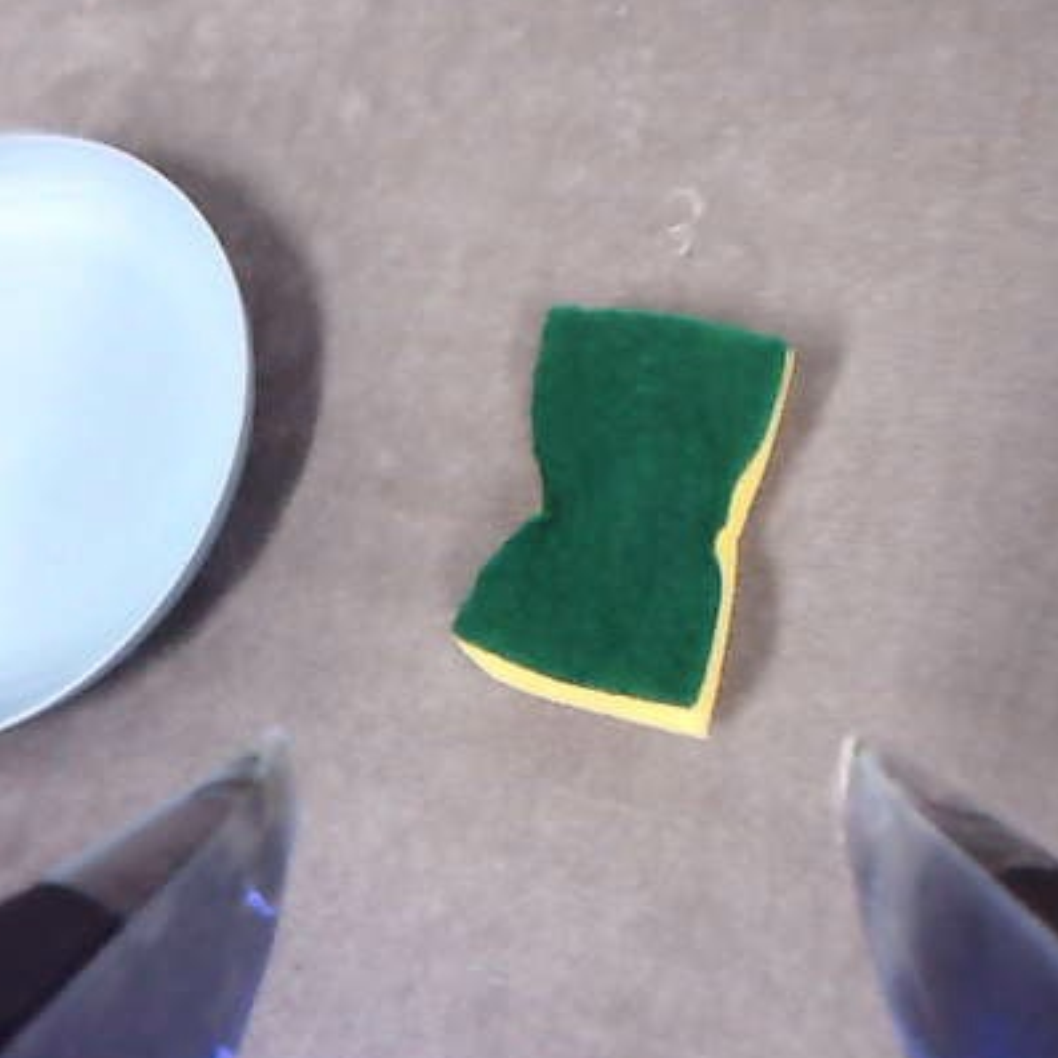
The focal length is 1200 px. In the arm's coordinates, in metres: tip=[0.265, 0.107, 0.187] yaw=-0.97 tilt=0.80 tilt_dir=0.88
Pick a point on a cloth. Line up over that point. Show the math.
Cloth: at (635, 515)
Spot straight below the gripper: (760, 915)
Offset right in the picture: about -0.022 m
Offset up in the picture: about 0.092 m
Picture right, in the arm's axes = (cos(yaw), sin(yaw)) = (cos(-0.97), sin(-0.97)) = (0.565, -0.825)
Picture up, in the arm's axes = (-sin(yaw), cos(yaw)) = (0.825, 0.565)
Move = offset right * picture right + offset up * picture up = -0.022 * (0.565, -0.825) + 0.092 * (0.825, 0.565) = (0.063, 0.070) m
New position = tip + move = (0.265, 0.107) + (0.063, 0.070) = (0.328, 0.177) m
Length of the move = sqrt(0.063^2 + 0.070^2) = 0.094 m
Lined up before moving (within 0.02 m)? 0.094 >= 0.02, so no
